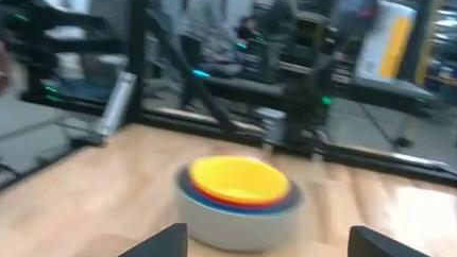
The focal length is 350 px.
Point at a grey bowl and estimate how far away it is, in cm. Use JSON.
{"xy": [236, 228], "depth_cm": 36.2}
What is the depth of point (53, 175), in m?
0.491
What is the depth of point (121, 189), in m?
0.487
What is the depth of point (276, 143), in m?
0.728
